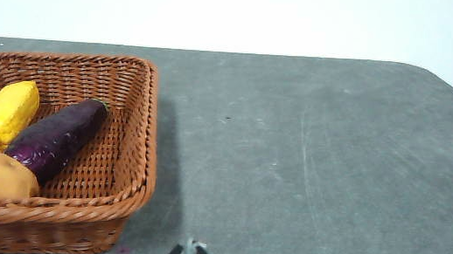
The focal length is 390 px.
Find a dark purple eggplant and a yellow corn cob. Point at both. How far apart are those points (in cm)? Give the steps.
Dark purple eggplant: at (46, 145), depth ≈ 31.5 cm
Yellow corn cob: at (2, 117), depth ≈ 34.1 cm
Difference across the image ≈ 5.4 cm
Depth difference = 34.1 - 31.5 = 2.6 cm
Total distance = √(difference across the image² + depth difference²) = √(5.4² + 2.6²) = 6.0 cm
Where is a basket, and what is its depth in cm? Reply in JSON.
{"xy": [81, 210], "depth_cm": 23.2}
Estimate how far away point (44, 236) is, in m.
0.26
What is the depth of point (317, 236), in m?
0.32
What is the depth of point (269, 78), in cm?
61.9
